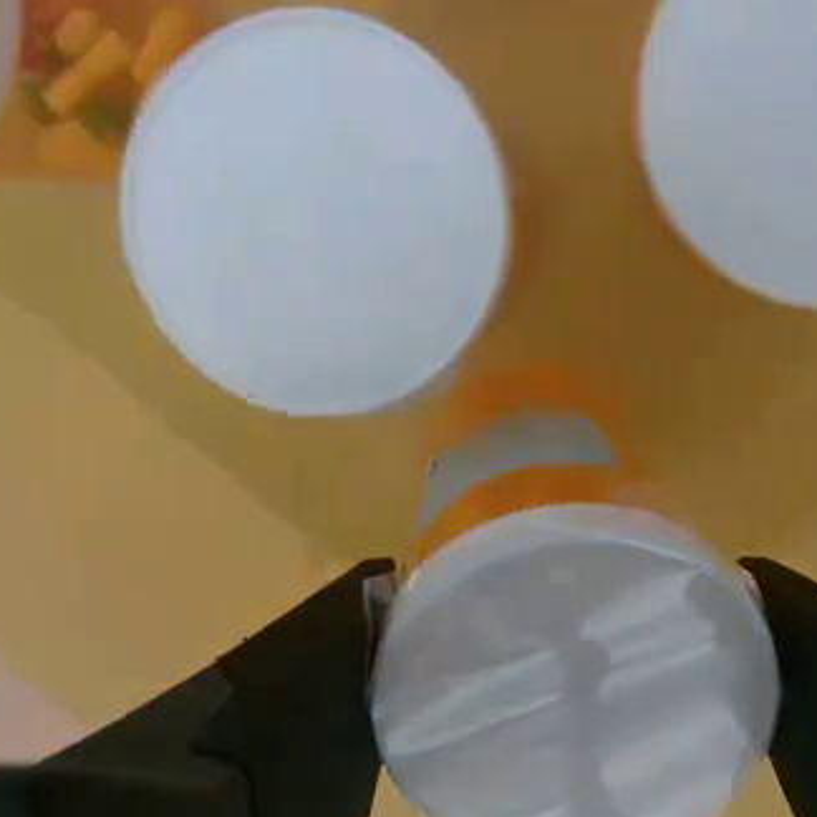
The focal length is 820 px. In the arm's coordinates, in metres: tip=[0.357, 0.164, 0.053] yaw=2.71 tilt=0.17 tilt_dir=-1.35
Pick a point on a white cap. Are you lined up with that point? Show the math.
White cap: at (318, 218)
Where the gripper would land: (570, 598)
Error right in the image ≈ -0.028 m
Error up in the image ≈ 0.049 m
Image right, in the arm's axes = (cos(yaw), sin(yaw)) = (cos(2.71), sin(2.71)) = (-0.908, 0.418)
Image up, in the arm's axes = (-sin(yaw), cos(yaw)) = (-0.418, -0.908)
Move = error right * image right + error up * image up = -0.028 * (-0.908, 0.418) + 0.049 * (-0.418, -0.908) = (0.005, -0.056) m
Goal = tip + move = (0.357, 0.164) + (0.005, -0.056) = (0.362, 0.108) m
Length of the move = sqrt(0.005^2 + (-0.056)^2) = 0.056 m
Lined up (within 0.02 m)? 0.056 >= 0.02, so no
